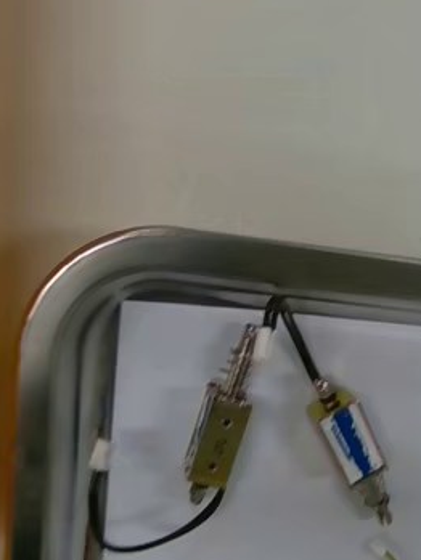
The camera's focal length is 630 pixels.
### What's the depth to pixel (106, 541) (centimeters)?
I'd say 21.0 cm.

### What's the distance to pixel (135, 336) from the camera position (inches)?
Depth: 8.0 in.

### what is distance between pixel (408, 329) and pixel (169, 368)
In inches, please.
Close to 3.3 in.

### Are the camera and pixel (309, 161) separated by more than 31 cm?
Nope.

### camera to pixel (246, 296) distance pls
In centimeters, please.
20.0 cm, roughly.

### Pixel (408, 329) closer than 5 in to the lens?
Nope.

